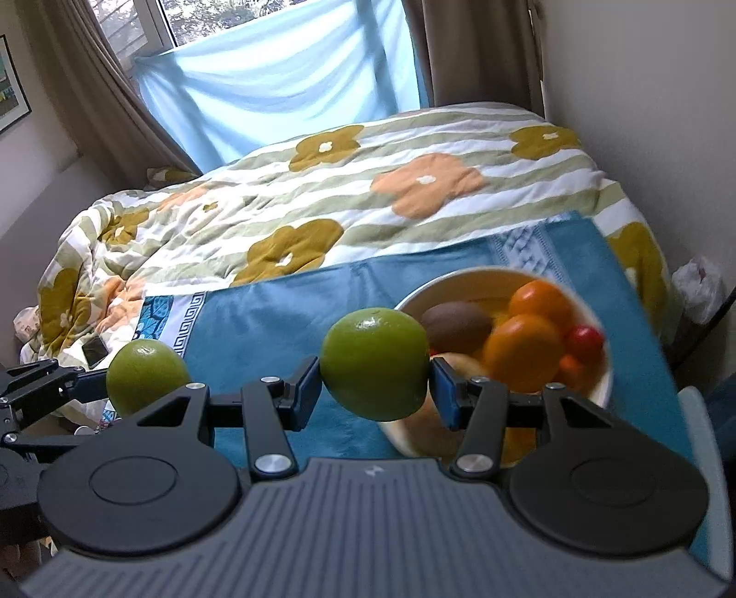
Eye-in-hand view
camera-to-blue cloth at pixel (275, 322) distance (millimeters) = 392
true distance the surface at (268, 156) to the bowl at pixel (593, 317) (millimeters) = 1257
the kiwi at pixel (455, 326) depth (from camera) (millimeters) = 284
the bowl at pixel (593, 317) depth from viewpoint (millimeters) = 254
estimated depth of the surface at (268, 156) (millimeters) = 1230
Euclidean the kiwi at pixel (455, 326)–the surface at (198, 56) (millimeters) = 1670
depth of the surface at (247, 25) (millimeters) = 1131
the blue cloth at pixel (275, 322) ↔ the surface at (131, 141) distance (millimeters) = 1677
